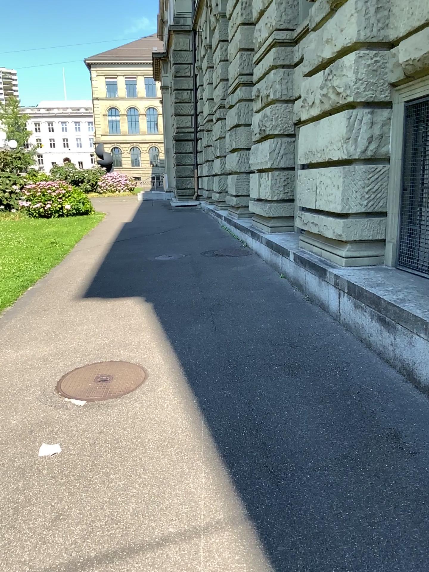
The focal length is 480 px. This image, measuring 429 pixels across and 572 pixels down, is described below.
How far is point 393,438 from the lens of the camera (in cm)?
262

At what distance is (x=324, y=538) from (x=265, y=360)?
1881mm

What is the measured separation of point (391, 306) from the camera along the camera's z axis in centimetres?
352

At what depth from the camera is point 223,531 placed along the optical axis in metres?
2.03

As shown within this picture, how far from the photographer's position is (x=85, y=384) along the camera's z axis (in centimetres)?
346

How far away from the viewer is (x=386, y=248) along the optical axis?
4.67 m

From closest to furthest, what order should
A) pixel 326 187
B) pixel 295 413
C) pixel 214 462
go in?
pixel 214 462 → pixel 295 413 → pixel 326 187

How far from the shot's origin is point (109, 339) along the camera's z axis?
449 cm

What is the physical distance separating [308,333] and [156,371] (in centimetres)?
146

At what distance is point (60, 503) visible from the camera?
7.40 ft

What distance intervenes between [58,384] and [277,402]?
160cm

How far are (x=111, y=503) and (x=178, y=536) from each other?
0.40 meters

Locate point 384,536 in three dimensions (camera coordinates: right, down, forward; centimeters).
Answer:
(70, 105, 195)

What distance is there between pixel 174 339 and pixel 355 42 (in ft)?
10.7

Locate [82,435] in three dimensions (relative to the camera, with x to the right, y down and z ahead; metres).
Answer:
(-0.77, 0.92, 2.81)

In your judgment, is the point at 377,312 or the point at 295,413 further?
the point at 377,312

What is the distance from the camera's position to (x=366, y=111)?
14.8 feet

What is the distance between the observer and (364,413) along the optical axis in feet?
9.47

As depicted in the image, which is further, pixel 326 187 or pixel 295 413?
pixel 326 187

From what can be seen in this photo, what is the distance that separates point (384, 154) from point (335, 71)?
0.95m

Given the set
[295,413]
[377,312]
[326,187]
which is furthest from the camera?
[326,187]

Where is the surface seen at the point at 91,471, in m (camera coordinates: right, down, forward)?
(-0.64, 1.00, 2.48)
